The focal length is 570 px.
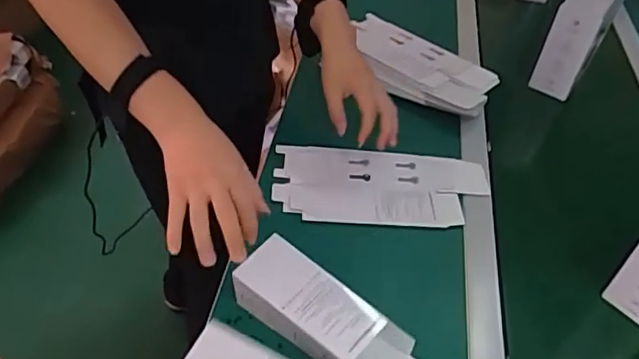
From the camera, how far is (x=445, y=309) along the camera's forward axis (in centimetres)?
90.2

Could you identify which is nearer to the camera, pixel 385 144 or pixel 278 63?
pixel 385 144

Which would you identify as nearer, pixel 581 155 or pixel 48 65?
pixel 581 155

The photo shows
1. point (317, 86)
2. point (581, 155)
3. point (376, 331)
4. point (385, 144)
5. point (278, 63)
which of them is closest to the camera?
point (376, 331)

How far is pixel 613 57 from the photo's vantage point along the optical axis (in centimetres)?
107.1

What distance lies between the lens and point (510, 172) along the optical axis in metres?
1.273

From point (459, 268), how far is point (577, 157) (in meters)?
0.545

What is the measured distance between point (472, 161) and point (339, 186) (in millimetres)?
228

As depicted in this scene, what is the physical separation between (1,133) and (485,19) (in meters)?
1.415

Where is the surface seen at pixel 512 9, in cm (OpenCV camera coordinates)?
(44.5, -39.2, 134.1)

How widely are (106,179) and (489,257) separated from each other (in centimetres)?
66.6

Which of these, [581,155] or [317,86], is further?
[581,155]

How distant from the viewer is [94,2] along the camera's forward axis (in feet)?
1.941

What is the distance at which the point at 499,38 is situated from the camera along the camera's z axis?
1351 millimetres

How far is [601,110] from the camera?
3.797 feet

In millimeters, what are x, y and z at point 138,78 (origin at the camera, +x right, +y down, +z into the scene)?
(-196, -110, 610)

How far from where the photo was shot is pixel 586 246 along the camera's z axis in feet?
4.235

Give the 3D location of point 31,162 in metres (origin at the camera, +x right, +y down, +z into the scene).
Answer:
(-0.899, -0.053, 1.736)

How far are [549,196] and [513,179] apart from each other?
85 millimetres

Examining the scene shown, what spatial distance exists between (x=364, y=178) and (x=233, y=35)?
0.341m

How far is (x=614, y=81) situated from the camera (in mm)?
1116

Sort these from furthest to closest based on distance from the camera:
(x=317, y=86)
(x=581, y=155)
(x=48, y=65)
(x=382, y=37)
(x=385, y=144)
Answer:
1. (x=48, y=65)
2. (x=581, y=155)
3. (x=382, y=37)
4. (x=317, y=86)
5. (x=385, y=144)

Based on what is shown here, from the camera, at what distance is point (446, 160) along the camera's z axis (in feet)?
2.900
